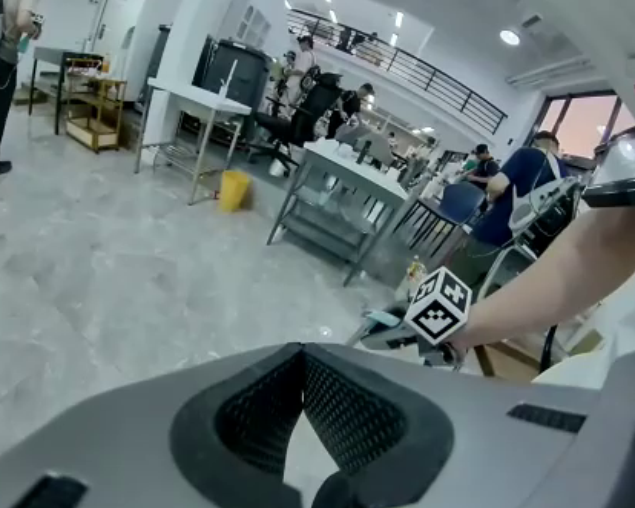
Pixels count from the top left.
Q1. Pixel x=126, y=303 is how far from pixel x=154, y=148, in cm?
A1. 143.8 cm

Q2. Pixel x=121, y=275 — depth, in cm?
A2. 88.6 cm

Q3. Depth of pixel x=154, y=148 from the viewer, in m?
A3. 1.557 m

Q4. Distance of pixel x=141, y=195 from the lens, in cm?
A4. 136.6 cm

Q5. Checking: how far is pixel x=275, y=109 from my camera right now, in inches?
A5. 86.0 in

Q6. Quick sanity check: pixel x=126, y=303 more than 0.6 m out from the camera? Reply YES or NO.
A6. YES

